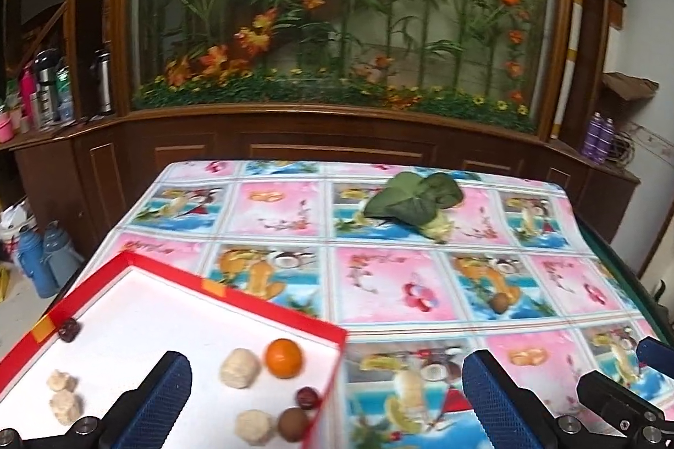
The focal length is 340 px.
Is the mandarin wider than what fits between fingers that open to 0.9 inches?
Yes.
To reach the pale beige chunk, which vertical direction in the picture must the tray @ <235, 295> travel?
down
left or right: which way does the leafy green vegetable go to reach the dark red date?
left
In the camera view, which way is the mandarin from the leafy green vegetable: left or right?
left
